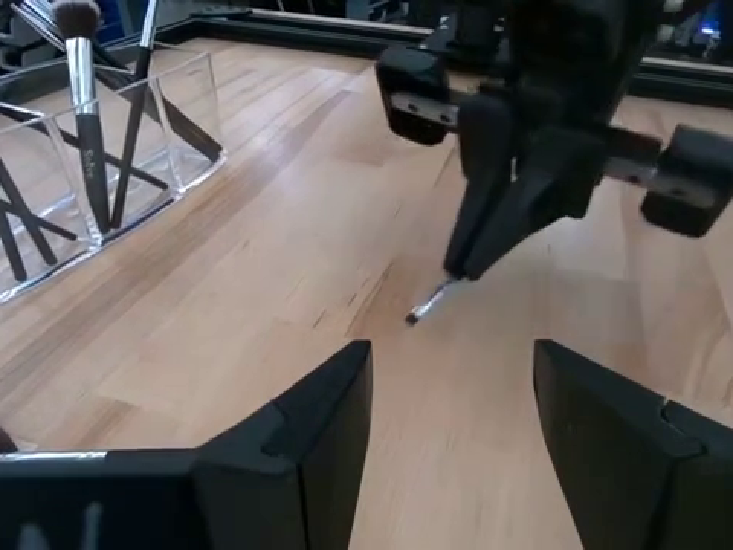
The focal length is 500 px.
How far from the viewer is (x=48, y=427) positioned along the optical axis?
207 mm

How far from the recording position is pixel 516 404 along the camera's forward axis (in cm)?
21.0

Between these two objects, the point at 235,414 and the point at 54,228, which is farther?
the point at 54,228

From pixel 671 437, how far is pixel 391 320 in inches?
7.63

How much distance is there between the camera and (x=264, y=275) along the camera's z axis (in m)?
0.281

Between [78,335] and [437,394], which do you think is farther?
[78,335]

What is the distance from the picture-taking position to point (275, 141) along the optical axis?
416 millimetres

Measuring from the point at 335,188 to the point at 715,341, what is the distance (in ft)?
0.828

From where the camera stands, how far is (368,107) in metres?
0.477

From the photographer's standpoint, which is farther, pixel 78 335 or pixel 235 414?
pixel 78 335

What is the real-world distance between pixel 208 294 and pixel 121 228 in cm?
8.5

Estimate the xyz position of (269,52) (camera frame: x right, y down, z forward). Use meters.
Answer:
(-0.117, -0.271, 0.615)

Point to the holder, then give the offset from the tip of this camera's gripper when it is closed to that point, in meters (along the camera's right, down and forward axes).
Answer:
(9, 229), offset (-0.197, -0.042, 0.153)

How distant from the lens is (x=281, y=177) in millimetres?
369

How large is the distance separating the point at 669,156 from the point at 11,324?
31.3 centimetres

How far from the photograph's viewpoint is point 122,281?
0.911 ft

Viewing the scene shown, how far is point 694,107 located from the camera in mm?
494

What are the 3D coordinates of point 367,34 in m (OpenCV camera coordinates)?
(0.002, -0.306, 0.633)
